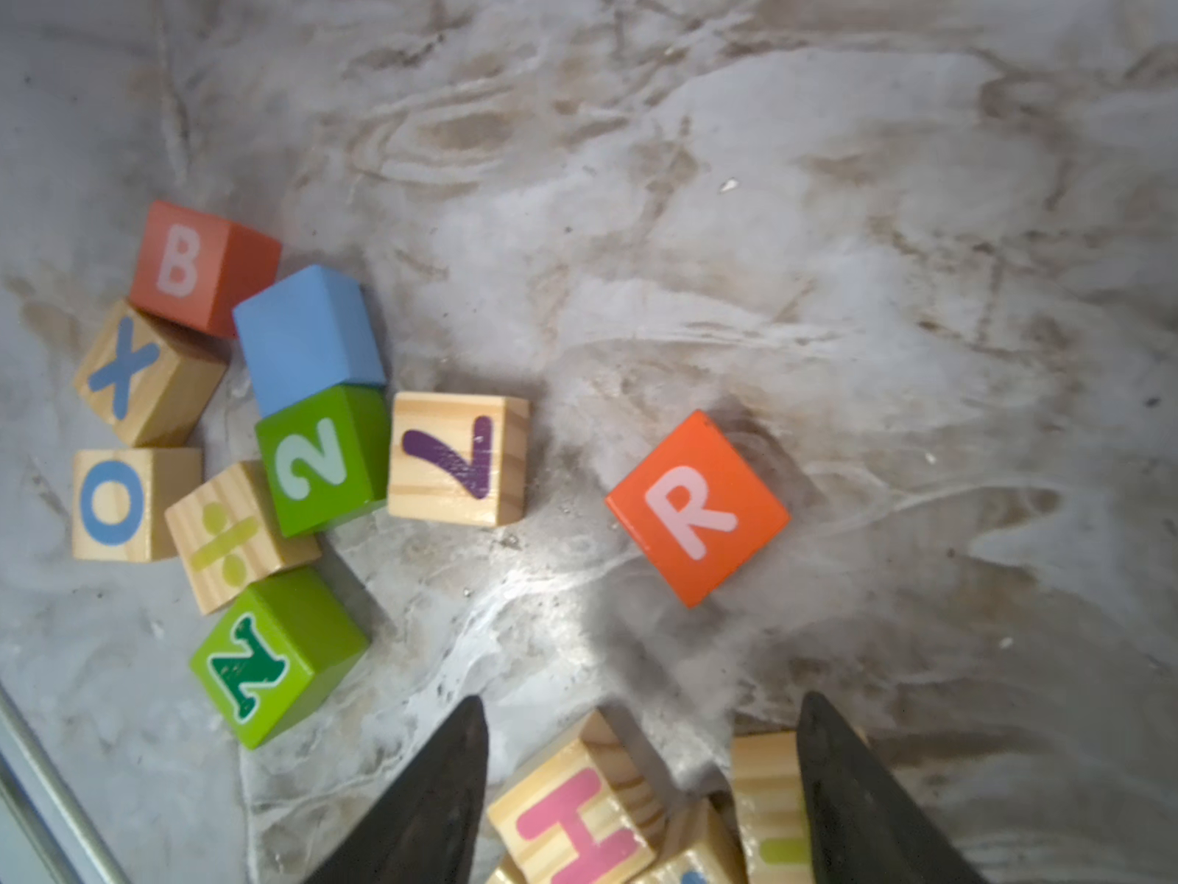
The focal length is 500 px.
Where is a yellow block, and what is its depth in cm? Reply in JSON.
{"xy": [234, 547], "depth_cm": 13.2}
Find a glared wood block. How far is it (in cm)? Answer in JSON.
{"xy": [131, 483], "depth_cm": 14.0}
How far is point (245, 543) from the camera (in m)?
0.131
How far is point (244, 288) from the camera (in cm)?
14.0
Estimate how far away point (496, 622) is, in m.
0.132
